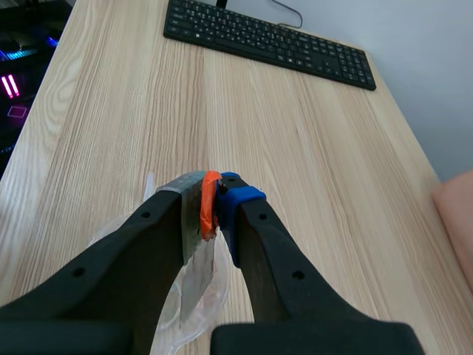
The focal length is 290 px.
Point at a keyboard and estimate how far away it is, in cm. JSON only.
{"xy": [194, 22], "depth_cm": 49.1}
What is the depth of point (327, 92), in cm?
52.1
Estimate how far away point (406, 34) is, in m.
0.593
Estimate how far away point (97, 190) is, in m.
0.292
